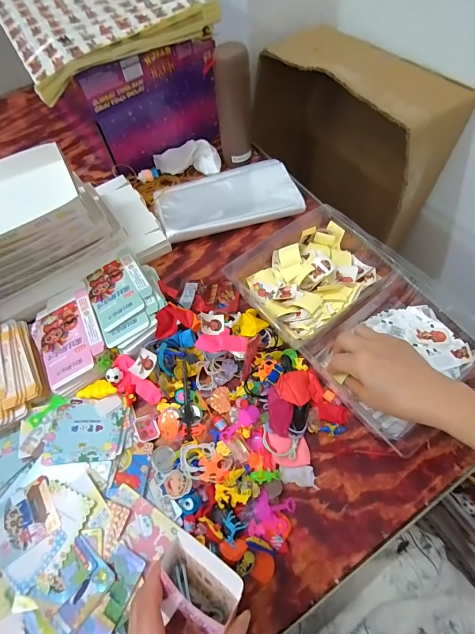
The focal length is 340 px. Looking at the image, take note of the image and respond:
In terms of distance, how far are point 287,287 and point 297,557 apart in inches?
12.92

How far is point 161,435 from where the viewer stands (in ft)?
1.433

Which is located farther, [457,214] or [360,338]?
[457,214]

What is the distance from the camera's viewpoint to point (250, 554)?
0.361 metres

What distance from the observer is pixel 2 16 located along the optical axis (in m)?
0.585

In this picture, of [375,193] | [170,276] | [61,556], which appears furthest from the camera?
[375,193]

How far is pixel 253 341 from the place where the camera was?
0.475m

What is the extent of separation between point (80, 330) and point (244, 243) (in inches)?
11.49

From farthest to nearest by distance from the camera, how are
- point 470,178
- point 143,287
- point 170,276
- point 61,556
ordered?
1. point 470,178
2. point 170,276
3. point 143,287
4. point 61,556

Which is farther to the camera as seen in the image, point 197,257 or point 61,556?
point 197,257

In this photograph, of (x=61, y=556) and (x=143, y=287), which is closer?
(x=61, y=556)

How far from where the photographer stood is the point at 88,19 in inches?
21.66

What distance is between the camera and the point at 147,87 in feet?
1.913

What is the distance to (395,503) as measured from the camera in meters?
0.384

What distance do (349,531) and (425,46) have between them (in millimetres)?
968

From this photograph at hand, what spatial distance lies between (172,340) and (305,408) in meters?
0.192

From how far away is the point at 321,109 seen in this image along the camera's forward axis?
0.926 meters

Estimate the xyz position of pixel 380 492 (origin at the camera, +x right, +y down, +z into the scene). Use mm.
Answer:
(163, 200, 391)

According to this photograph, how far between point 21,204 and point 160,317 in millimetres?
497

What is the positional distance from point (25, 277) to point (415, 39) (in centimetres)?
95.6

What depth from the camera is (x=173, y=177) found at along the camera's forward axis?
672mm

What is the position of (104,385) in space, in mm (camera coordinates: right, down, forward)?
(-177, 92, 457)

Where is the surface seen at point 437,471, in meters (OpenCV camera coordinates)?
(0.234, 0.180, 0.401)
